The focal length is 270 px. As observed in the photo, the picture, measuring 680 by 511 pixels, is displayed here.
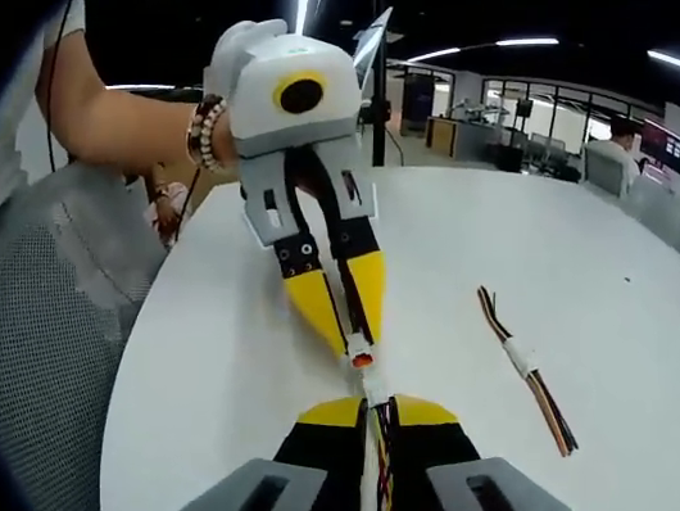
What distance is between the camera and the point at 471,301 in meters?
0.209

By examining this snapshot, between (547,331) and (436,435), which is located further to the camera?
(547,331)

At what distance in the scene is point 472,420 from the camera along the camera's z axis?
121mm

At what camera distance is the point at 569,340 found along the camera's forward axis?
15.7cm

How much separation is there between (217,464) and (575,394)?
0.234 metres

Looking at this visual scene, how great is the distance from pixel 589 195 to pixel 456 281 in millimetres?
832

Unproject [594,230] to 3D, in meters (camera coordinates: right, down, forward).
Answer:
(0.488, -0.064, 0.354)

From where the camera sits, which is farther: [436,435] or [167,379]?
[167,379]

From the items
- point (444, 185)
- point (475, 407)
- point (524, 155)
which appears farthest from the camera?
point (524, 155)

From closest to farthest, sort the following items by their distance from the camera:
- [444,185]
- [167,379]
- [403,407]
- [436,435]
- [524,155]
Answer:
[436,435] < [403,407] < [167,379] < [444,185] < [524,155]

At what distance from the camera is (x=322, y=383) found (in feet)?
0.502

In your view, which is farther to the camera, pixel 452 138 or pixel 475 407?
pixel 452 138

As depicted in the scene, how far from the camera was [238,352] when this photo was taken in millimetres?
174

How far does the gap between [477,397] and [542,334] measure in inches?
3.53

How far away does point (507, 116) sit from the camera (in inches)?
163.88

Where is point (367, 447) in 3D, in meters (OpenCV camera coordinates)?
(0.011, 0.097, 0.113)

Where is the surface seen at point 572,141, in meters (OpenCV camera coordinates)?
(4.640, -2.538, 3.689)

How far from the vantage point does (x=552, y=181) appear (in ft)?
2.177

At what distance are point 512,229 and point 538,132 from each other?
597.8 cm

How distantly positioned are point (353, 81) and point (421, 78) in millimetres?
6469

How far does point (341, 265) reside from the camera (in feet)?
0.492

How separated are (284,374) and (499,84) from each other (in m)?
7.011

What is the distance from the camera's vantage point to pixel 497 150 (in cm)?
403.0
